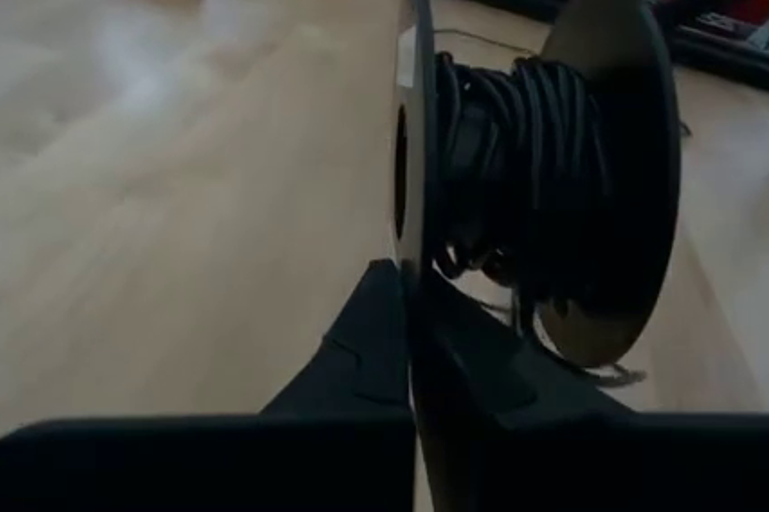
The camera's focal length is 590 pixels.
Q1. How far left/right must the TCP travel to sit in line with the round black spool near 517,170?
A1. Right: 0.018 m

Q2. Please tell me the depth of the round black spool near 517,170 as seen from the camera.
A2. 0.104 m

